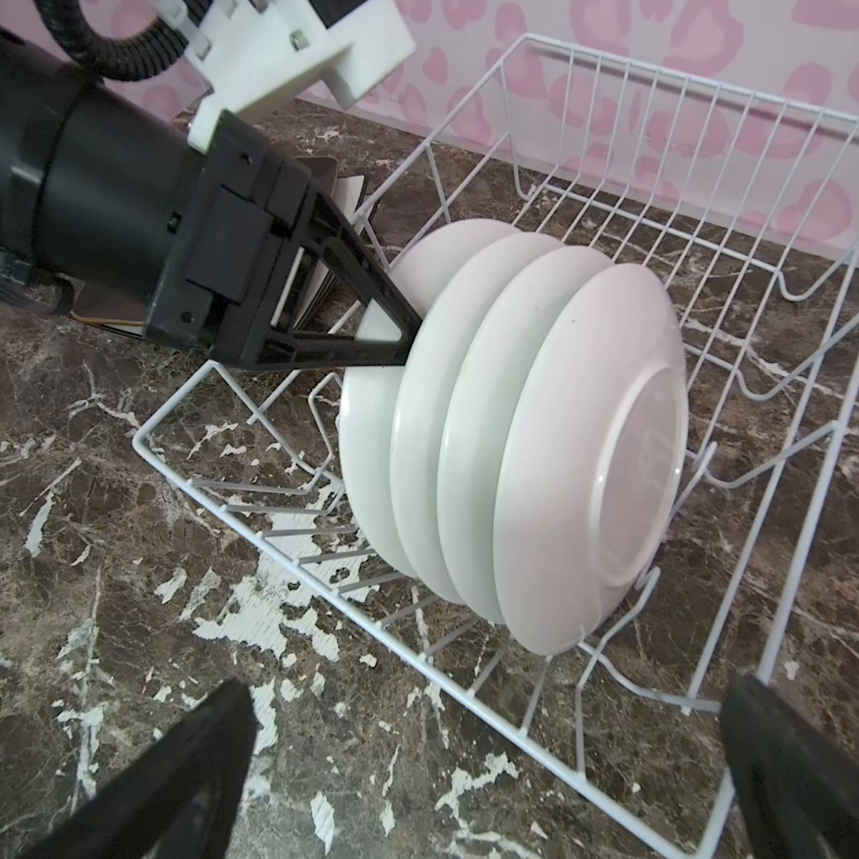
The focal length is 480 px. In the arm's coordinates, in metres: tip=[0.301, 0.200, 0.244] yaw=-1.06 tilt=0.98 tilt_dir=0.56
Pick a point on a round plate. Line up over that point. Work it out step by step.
Round plate: at (600, 421)
Going straight down, the gripper lands at: (510, 713)
Offset right in the image ≈ 0.046 m
Offset up in the image ≈ 0.098 m
Image right, in the arm's axes = (cos(yaw), sin(yaw)) = (cos(-1.06), sin(-1.06)) = (0.489, -0.872)
Image up, in the arm's axes = (-sin(yaw), cos(yaw)) = (0.872, 0.489)
Move = offset right × image right + offset up × image up = 0.046 × (0.489, -0.872) + 0.098 × (0.872, 0.489) = (0.108, 0.008) m
Goal = tip + move = (0.301, 0.200) + (0.108, 0.008) = (0.409, 0.208) m
Distance to move = √(0.108² + 0.008²) = 0.108 m
Lined up already (within 0.02 m)? 0.108 ≥ 0.02, so no
